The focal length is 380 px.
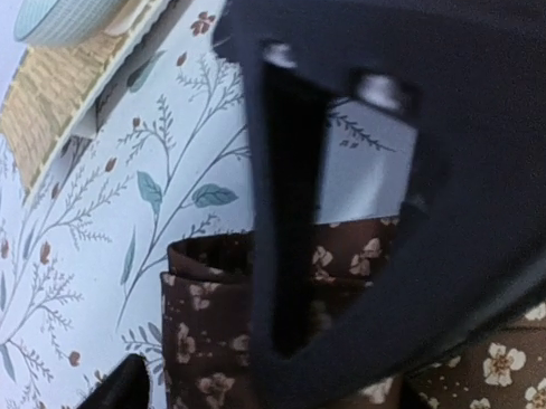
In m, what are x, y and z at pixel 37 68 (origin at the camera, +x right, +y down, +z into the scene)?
(-0.181, -0.103, 0.241)

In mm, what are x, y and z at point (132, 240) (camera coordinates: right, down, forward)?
(-67, 18, 174)

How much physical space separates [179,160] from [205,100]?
0.03m

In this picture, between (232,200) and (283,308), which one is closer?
(283,308)

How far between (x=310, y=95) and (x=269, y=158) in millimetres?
14

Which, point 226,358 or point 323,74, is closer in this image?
point 323,74

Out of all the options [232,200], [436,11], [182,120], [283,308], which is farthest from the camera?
[182,120]

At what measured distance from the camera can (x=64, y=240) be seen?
0.20 metres

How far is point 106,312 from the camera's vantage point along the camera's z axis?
0.17 meters

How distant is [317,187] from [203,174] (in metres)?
0.10

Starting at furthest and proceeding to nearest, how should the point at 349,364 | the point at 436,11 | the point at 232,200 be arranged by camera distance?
the point at 232,200 > the point at 349,364 > the point at 436,11

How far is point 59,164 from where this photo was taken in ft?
0.75

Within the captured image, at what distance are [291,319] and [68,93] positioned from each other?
0.728ft

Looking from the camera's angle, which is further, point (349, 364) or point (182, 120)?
point (182, 120)

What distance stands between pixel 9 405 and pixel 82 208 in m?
0.17

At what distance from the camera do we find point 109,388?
0.243ft

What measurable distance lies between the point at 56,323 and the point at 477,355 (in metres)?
0.21

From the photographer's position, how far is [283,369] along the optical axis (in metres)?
0.07

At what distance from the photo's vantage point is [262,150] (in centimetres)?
6.3

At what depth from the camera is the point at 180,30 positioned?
0.642 feet

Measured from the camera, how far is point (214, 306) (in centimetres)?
8.6

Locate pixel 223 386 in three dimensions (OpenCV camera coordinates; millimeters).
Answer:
(-11, 42, 81)

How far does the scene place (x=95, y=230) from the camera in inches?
7.50
